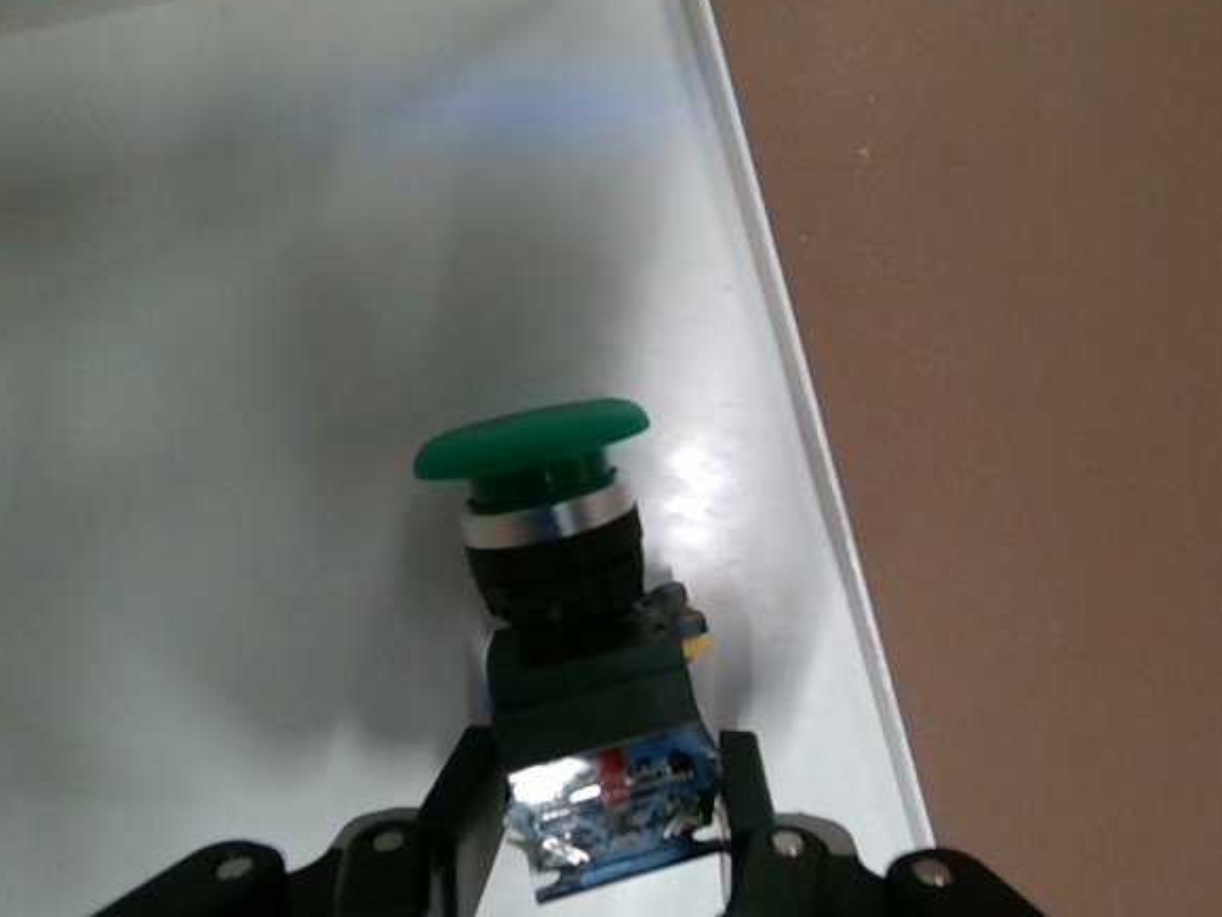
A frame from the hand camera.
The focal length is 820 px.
Along the camera's viewing axis, the green-capped button at (x=525, y=458) is 5 inches out.
